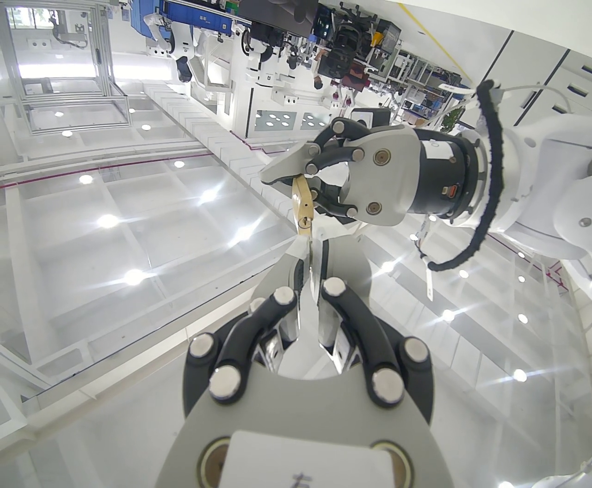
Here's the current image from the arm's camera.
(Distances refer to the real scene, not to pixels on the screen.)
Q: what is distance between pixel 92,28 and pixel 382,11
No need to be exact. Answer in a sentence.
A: The segment joining pixel 92,28 and pixel 382,11 has a length of 3.6 m.
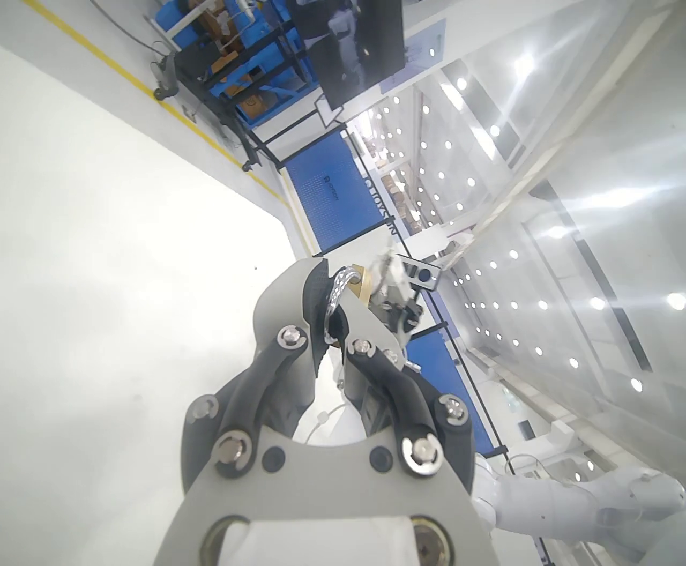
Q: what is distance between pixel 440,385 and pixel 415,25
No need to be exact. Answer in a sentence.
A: The segment joining pixel 440,385 and pixel 415,25 has a length of 4.0 m.
